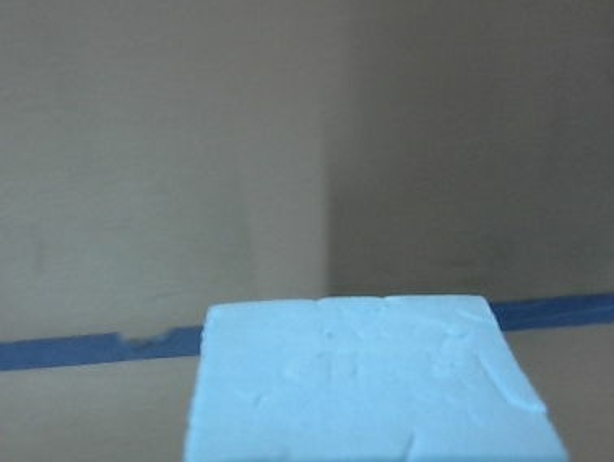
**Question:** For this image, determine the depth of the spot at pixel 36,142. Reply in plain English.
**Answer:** I'd say 21.9 centimeters.

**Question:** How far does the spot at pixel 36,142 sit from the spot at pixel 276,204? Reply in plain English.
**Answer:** Roughly 7.2 centimeters.

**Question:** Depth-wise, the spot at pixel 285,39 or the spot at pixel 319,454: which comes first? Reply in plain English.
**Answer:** The spot at pixel 319,454, by the look of it.

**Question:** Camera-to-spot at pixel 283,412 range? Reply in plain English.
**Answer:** Close to 12.6 centimeters.

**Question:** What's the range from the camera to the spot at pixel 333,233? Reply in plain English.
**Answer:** Approximately 22.4 centimeters.

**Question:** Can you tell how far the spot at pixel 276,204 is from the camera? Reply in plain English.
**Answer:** 22.2 centimeters from the camera.

